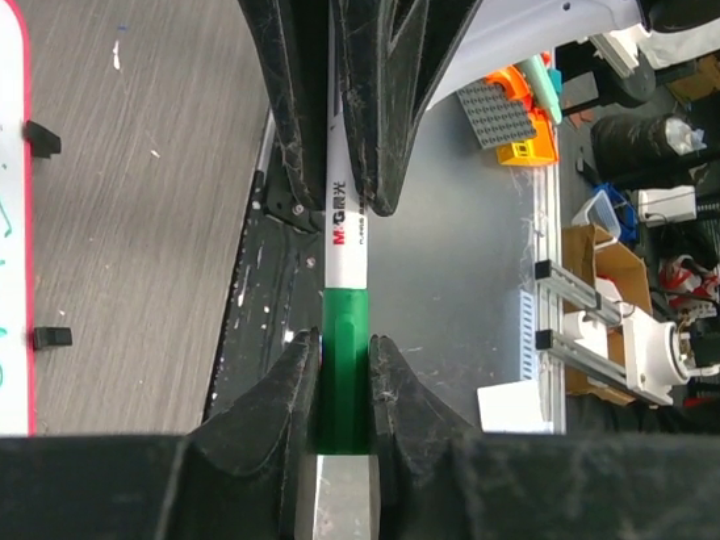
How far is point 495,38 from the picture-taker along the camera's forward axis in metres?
0.430

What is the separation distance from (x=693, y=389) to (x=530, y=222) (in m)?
0.489

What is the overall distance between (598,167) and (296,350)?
3556 mm

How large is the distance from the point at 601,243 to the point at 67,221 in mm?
2011

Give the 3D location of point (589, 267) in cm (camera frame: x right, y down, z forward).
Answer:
(79.2, -0.9, 197.3)

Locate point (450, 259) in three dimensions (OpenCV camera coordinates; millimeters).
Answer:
(118, -14, 749)

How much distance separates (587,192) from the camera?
3145 mm

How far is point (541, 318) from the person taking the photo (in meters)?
0.885

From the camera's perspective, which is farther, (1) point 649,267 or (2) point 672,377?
(1) point 649,267

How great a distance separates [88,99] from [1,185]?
5.30 inches

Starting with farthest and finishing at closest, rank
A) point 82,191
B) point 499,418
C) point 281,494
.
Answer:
point 499,418
point 82,191
point 281,494

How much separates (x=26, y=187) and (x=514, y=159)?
699mm

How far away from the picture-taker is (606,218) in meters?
3.031

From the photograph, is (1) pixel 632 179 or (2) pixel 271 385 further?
(1) pixel 632 179

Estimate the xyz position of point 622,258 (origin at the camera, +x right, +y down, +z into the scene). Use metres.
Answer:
(0.972, -0.044, 2.118)

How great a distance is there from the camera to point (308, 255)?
57.8 cm

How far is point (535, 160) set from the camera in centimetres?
92.9

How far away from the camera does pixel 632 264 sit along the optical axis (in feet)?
6.948

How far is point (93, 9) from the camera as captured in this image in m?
0.476

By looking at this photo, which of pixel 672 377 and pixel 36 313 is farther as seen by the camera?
pixel 672 377

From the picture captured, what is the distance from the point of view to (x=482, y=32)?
1.428 ft

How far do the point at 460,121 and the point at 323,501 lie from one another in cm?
56.5

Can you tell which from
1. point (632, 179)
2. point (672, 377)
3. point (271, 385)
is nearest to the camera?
point (271, 385)
